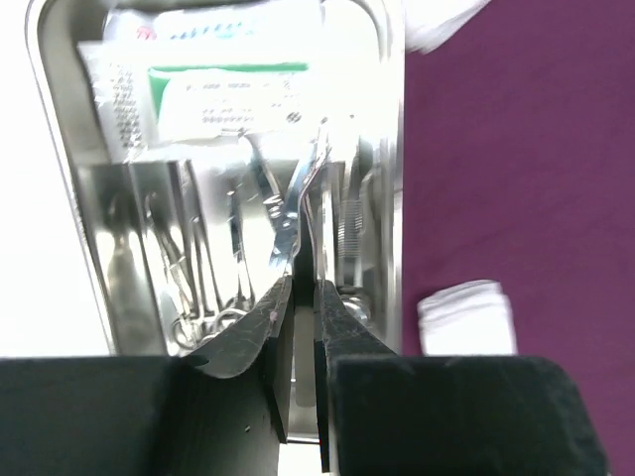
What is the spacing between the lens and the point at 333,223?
217 millimetres

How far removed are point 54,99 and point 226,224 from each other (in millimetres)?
101

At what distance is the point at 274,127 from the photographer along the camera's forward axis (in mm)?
201

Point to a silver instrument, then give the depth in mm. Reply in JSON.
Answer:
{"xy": [289, 233], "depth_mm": 215}

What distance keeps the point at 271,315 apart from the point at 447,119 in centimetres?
14.8

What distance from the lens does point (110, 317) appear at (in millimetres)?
209

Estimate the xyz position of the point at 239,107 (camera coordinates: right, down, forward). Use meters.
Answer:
(-0.041, -0.069, 0.196)

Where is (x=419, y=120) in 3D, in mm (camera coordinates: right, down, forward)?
(51, -64, 200)

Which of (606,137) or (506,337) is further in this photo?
(506,337)

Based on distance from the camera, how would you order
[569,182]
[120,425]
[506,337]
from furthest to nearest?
[506,337], [569,182], [120,425]

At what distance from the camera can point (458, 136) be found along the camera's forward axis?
0.200 m

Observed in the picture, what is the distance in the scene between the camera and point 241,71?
7.46 inches

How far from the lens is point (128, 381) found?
0.033m

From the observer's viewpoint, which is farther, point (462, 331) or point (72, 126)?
point (462, 331)

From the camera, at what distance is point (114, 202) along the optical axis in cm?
21.6

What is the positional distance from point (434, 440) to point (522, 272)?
218 mm

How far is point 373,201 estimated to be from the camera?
8.28 inches

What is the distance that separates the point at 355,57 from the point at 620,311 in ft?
0.675
